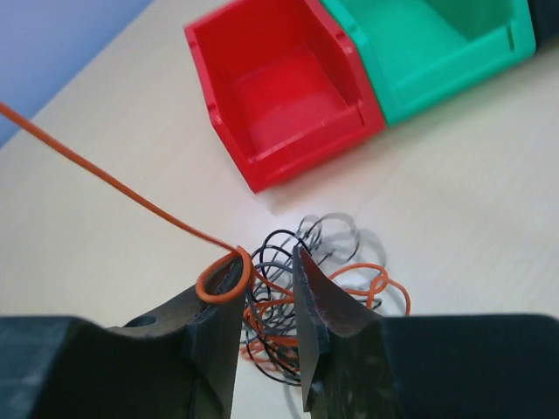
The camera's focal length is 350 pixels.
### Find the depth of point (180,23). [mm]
I'd say 496 millimeters.

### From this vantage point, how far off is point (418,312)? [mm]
I'd estimate 232 millimeters.

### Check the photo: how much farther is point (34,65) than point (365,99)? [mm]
Roughly 268 millimeters.

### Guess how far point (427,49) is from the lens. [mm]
The camera is 322 millimeters from point (427,49).

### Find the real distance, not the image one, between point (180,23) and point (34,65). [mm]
About 244 millimeters apart.

